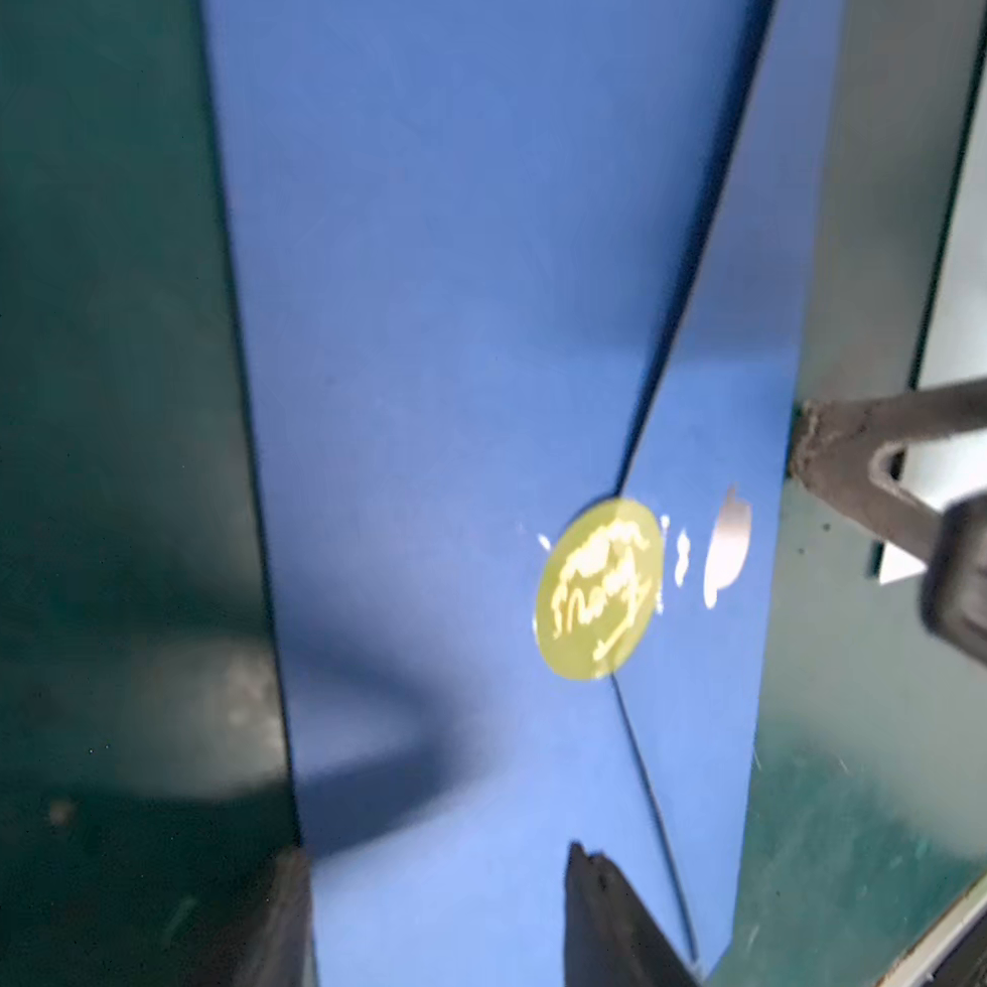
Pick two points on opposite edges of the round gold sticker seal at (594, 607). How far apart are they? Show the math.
True size ≈ 3.0 cm
Edges: (573, 678), (626, 500)
Size in the image = √((626 - 573)² + (678 - 500)²) = 186 px
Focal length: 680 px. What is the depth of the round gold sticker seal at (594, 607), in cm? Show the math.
Depth = focal length × true size / size in the image = 680 × 3.0 / 186 = 11.0 cm
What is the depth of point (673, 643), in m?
0.134
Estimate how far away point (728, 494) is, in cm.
13.2
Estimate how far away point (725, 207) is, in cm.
11.3
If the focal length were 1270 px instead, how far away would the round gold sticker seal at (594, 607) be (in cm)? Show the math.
Depth = focal length × true size / size in the image = 1270 × 3.0 / 186 = 20.5 cm
